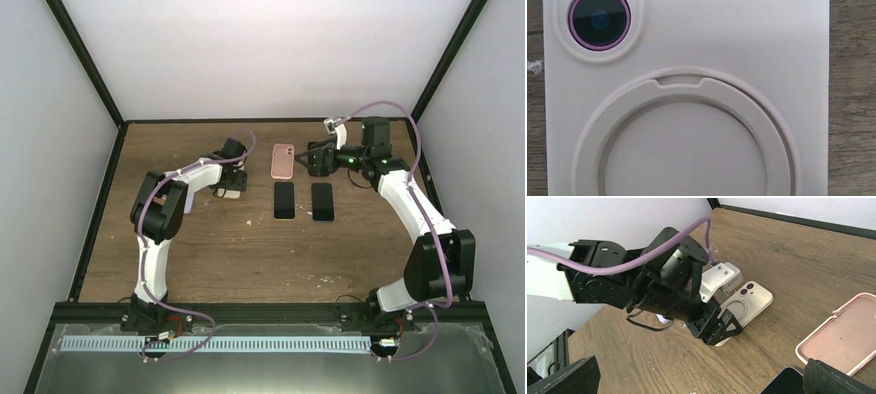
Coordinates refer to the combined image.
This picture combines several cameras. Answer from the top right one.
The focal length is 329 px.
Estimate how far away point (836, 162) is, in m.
0.10
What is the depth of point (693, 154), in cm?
8.2
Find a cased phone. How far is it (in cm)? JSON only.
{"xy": [686, 90], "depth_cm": 7.9}
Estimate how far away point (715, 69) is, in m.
0.08
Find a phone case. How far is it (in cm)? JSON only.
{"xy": [690, 32], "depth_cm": 8.1}
